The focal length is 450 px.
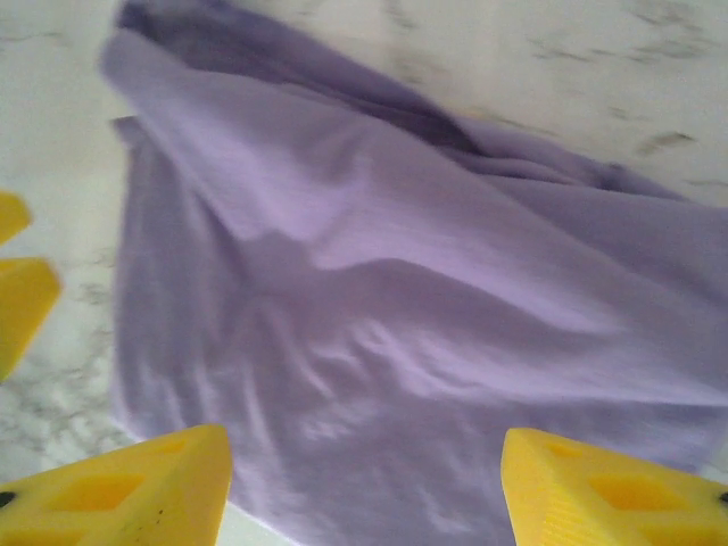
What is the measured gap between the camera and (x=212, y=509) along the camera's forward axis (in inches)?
3.35

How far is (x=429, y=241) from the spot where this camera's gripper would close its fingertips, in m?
0.072

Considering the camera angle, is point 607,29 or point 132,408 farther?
point 132,408

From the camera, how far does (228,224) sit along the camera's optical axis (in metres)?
0.193

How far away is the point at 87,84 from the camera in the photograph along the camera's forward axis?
22.9 centimetres

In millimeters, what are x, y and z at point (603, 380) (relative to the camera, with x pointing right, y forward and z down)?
(72, 134, 31)

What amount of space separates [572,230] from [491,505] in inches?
4.21

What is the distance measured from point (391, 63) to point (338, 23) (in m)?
0.027

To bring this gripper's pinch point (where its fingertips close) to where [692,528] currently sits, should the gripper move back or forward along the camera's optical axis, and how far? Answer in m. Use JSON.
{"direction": "back", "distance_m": 0.036}

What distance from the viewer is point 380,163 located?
14.4 cm

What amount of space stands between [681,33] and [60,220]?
1.009 feet

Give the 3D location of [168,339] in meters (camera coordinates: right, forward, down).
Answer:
(-0.094, 0.216, 0.030)

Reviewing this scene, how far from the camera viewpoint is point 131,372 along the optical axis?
225 millimetres

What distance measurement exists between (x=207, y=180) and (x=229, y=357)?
0.261 feet

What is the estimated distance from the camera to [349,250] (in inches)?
6.53

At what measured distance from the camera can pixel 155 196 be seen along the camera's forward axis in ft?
0.717

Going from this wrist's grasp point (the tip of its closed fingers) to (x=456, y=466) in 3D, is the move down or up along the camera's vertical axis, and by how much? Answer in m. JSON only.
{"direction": "down", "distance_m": 0.038}

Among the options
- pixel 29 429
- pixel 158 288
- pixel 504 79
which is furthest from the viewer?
pixel 29 429

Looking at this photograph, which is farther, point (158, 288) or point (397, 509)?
point (158, 288)

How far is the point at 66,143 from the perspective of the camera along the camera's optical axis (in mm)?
245

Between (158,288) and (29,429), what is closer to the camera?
(158,288)

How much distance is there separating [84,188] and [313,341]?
169 millimetres

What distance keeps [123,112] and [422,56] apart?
6.14 inches

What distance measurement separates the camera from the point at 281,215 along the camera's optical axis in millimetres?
178

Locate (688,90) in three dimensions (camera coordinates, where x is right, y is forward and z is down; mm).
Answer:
(100, 137, -58)

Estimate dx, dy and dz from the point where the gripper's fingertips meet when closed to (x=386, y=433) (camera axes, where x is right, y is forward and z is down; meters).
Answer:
(0.009, 0.089, 0.028)

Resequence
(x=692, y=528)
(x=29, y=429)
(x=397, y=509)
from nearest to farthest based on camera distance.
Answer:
(x=692, y=528) → (x=397, y=509) → (x=29, y=429)
